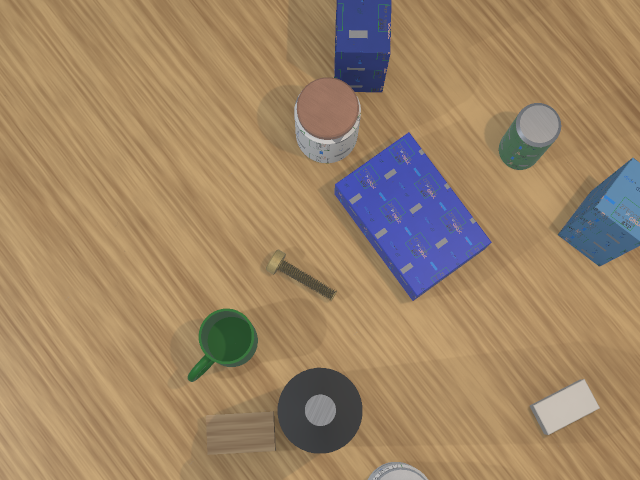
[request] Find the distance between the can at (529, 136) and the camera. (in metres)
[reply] Around 1.32m.
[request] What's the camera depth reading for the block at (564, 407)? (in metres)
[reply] Around 1.38m.
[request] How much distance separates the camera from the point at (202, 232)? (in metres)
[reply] Around 1.43m.
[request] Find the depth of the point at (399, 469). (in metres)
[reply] Around 1.30m.
